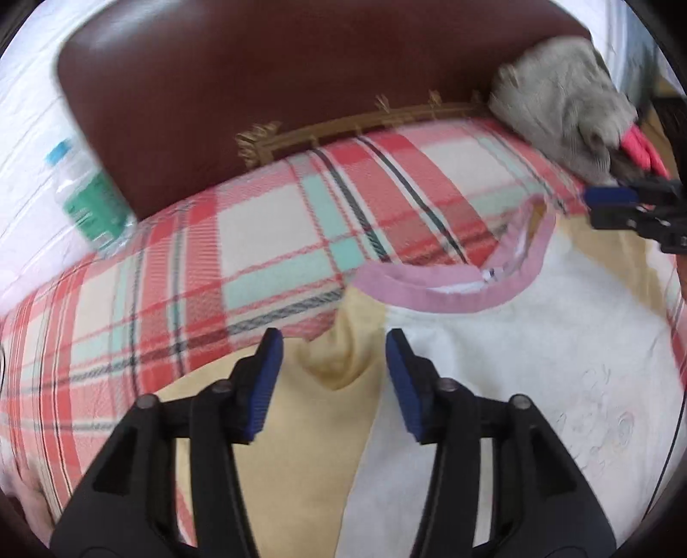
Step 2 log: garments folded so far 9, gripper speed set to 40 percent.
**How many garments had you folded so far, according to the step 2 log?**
9 garments

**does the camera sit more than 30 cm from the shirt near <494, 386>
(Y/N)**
N

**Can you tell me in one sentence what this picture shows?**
A white and yellow top with a pink collar lies on a plaid cloth, with black gripper fingers with blue pads in front of it.

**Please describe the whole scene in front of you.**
A white and yellow garment with a pink neckline is spread on a red, white and green plaid cloth, with my gripper fingers reaching over it. Behind it is a dark brown padded panel with gold-coloured trim, with a plastic bottle on the left and a crumpled grey cloth on the right. Part of another black gripper with a blue pad shows at the right edge.

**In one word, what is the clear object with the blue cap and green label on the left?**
Bottle

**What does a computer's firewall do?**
It monitors network traffic and blocks connections that its rules don't allow.

